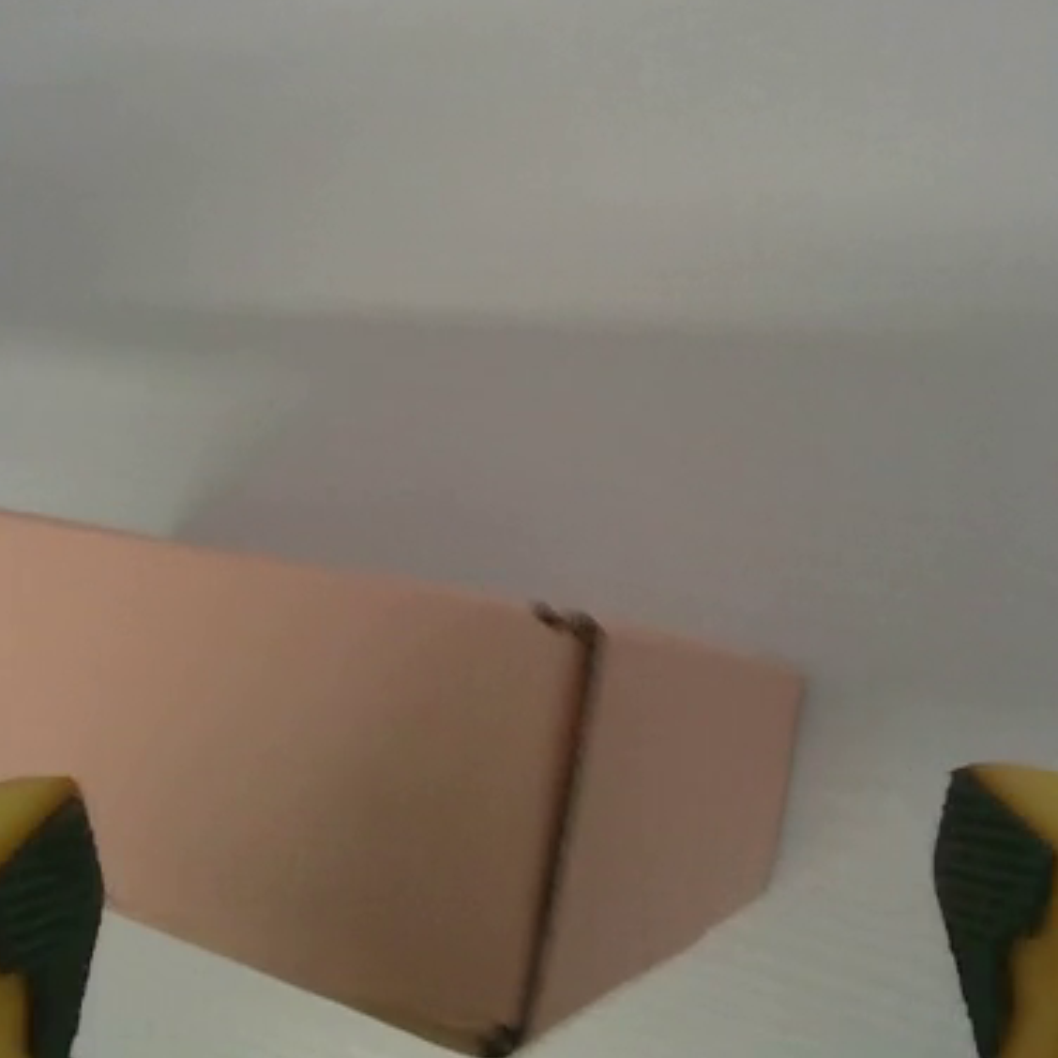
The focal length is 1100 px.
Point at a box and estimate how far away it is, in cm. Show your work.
Location: (445, 811)
Edge pixels: (169, 933), (261, 562)
Apparent size = sqrt((261 - 169)^2 + (933 - 562)^2) = 382 px
Real size: about 4.2 cm
Distance from the camera = focal length * real size / apparent size = 1100 * 4.2 / 382 = 12.1 cm
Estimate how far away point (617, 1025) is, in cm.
18.6
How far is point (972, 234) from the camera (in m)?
0.21
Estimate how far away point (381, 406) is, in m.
0.25
